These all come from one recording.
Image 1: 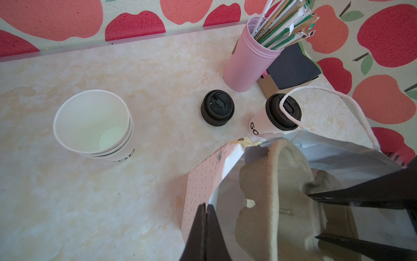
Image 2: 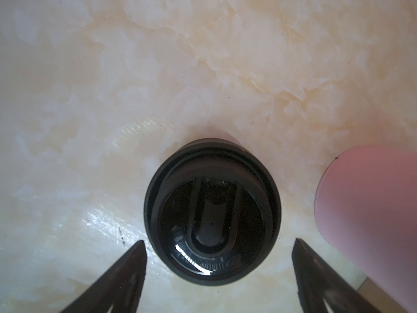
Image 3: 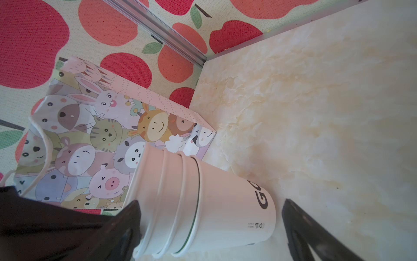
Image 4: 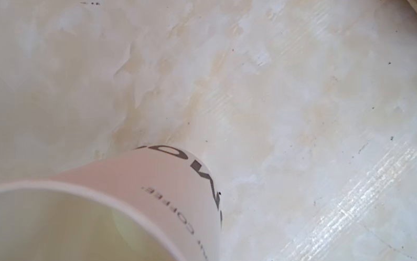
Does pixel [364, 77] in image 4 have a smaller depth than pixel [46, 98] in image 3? No
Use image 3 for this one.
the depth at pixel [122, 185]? 0.267 m
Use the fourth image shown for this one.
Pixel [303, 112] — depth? 0.272 m
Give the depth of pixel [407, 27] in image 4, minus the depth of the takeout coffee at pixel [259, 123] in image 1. -0.102 m
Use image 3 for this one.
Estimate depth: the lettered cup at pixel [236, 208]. 0.143 m
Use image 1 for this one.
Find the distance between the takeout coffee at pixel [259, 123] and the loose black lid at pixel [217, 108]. 0.114 m
